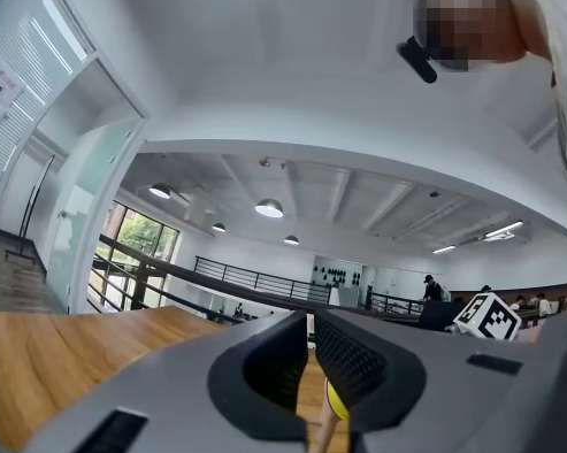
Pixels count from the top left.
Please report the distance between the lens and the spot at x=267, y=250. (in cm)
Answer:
756.0 cm.
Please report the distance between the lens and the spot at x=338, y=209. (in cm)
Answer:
594.9 cm.
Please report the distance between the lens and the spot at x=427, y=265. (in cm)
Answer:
597.9 cm.
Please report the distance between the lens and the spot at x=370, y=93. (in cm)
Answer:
149.4 cm.
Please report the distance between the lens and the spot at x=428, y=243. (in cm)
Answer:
569.6 cm.
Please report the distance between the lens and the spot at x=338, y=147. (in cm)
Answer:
130.7 cm.
